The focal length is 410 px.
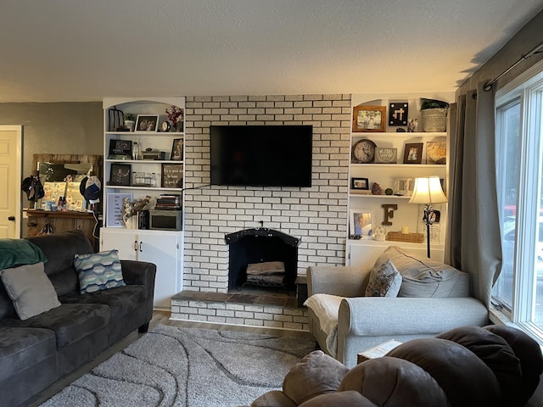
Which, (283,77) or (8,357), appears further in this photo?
(283,77)

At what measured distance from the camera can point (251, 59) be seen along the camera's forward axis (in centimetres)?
306

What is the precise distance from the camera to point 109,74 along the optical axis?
3.57 metres

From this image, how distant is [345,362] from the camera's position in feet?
8.68

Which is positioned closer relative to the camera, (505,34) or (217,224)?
(505,34)

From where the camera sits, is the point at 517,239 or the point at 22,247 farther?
the point at 22,247

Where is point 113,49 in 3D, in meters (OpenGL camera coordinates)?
(-1.10, 1.07, -2.88)

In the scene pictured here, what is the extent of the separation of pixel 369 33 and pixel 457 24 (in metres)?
0.48

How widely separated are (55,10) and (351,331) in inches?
98.6

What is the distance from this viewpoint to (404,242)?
13.8 feet

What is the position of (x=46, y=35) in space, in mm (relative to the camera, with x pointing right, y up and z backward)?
(-1419, 1061, -2611)

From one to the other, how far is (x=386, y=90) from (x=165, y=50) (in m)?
2.17

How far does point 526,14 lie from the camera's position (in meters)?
2.18

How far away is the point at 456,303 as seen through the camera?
2.78 metres

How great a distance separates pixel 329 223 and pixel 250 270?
107 cm

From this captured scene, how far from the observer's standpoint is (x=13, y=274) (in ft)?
9.43

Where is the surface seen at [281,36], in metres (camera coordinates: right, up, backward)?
(0.06, 1.03, -2.55)

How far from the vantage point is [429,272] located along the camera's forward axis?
9.83ft

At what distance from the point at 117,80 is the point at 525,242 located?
350 cm

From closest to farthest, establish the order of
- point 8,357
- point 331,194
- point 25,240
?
point 8,357, point 25,240, point 331,194

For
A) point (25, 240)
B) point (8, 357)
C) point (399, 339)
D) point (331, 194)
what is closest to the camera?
point (8, 357)

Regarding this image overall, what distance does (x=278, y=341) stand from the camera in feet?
12.2

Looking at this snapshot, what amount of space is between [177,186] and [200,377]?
7.69 ft
